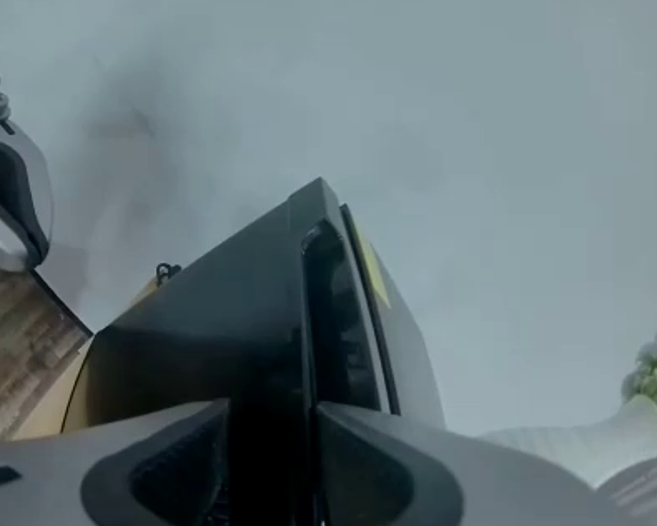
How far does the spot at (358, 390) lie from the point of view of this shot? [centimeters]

Its depth is about 11 centimeters.

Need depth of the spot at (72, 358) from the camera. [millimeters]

676 millimeters or so.

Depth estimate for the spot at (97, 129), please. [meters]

I'd estimate 0.38 meters.

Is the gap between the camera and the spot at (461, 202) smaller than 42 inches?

yes

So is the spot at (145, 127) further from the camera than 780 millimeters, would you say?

no

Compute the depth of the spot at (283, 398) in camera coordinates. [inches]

About 4 inches from the camera.

